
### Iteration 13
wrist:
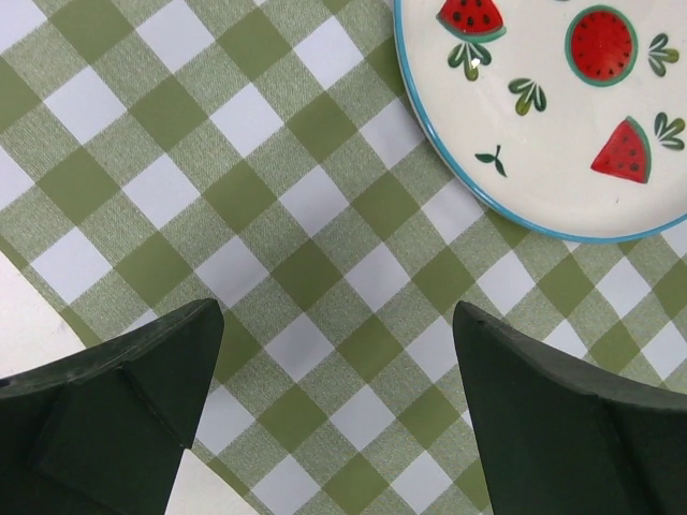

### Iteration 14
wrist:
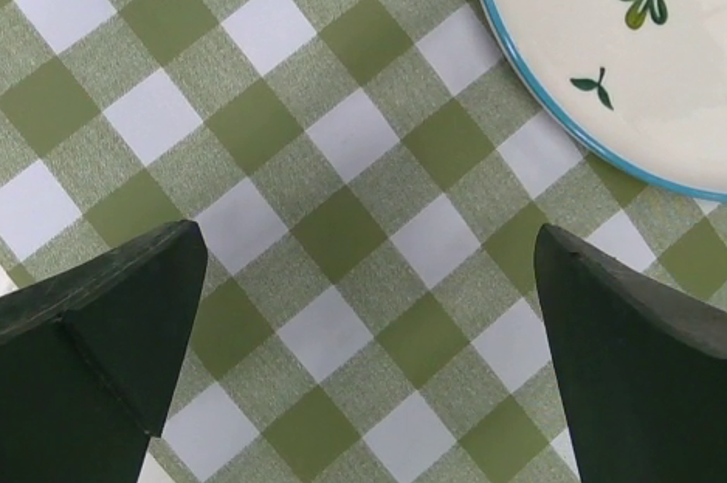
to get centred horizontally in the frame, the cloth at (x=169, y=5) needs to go right.
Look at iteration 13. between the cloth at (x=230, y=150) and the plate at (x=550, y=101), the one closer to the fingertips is the cloth.
